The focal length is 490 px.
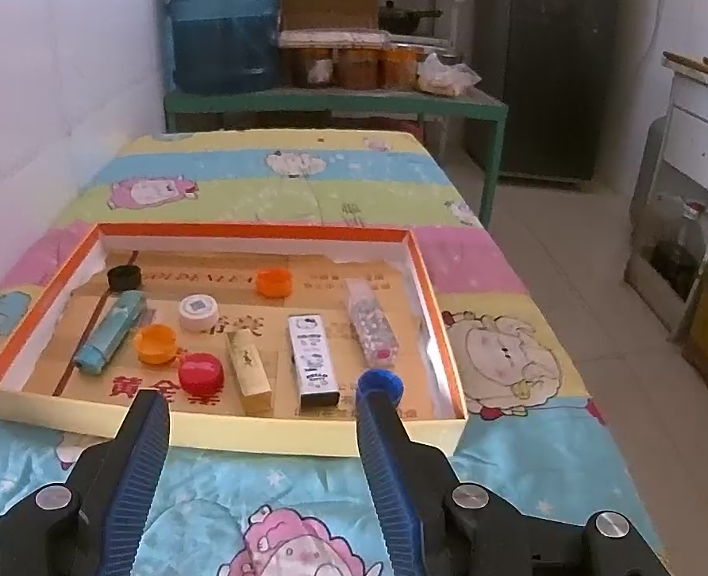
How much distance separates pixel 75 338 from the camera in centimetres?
32.6

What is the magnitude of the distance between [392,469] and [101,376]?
27.8 cm

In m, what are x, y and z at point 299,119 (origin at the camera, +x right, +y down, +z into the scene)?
(-0.137, -0.452, 1.260)

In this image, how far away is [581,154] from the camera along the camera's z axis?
212.7 centimetres

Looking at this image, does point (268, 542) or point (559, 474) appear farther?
point (559, 474)

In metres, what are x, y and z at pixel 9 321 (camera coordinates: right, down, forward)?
(-0.285, 0.030, 0.337)

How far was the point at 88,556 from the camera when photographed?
61mm

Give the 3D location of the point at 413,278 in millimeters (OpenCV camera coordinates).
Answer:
(52, -8, 419)

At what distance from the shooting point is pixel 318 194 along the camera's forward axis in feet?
1.92

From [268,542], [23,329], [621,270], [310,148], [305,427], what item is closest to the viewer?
[268,542]

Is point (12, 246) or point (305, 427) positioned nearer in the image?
point (305, 427)

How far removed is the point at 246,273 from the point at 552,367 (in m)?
0.27

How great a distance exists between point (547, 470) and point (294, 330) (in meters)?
0.20

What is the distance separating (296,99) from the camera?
1.04m

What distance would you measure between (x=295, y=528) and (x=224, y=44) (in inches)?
41.64

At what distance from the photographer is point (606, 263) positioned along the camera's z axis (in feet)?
5.30

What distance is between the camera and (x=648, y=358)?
119.4cm

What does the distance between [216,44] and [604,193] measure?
1.98 m

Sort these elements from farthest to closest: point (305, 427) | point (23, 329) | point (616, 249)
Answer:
point (616, 249) > point (23, 329) > point (305, 427)

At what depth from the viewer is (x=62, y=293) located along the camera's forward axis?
0.35 m

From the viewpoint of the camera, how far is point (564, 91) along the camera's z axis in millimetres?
1947

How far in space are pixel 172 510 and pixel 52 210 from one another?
17.30 inches
